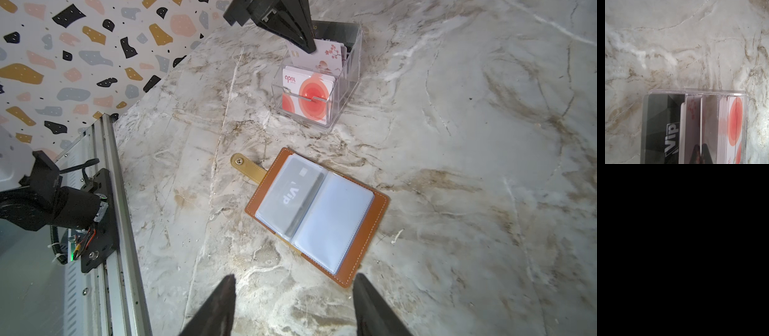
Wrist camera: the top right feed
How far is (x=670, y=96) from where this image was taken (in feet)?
0.363

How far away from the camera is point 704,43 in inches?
6.52

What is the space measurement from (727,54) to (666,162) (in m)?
0.146

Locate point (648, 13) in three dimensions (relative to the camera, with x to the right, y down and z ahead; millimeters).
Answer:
(-55, -93, 179)

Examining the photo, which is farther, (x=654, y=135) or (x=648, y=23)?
(x=648, y=23)

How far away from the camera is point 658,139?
0.104 m

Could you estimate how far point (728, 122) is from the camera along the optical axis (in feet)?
0.355

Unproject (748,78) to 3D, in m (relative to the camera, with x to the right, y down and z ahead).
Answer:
(0.092, -0.004, 0.155)

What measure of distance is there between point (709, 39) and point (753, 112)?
0.120 metres

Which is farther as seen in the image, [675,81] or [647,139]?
[675,81]

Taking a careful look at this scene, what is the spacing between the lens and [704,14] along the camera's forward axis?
0.551 ft

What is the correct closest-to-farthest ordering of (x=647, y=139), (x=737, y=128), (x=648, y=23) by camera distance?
(x=647, y=139) → (x=737, y=128) → (x=648, y=23)

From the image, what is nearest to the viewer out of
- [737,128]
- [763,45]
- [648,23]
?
[737,128]

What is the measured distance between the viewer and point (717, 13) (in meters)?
0.165

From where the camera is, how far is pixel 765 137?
0.483 feet

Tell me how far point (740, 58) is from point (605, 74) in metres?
0.202

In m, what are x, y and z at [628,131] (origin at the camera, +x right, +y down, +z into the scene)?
(-0.086, 0.069, 0.174)

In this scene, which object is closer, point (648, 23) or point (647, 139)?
point (647, 139)

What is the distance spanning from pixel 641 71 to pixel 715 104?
12.2cm

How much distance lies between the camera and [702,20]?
16.8cm

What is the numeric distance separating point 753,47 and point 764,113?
9.4 cm

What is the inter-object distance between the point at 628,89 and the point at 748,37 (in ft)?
0.634

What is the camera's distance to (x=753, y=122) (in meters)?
0.151
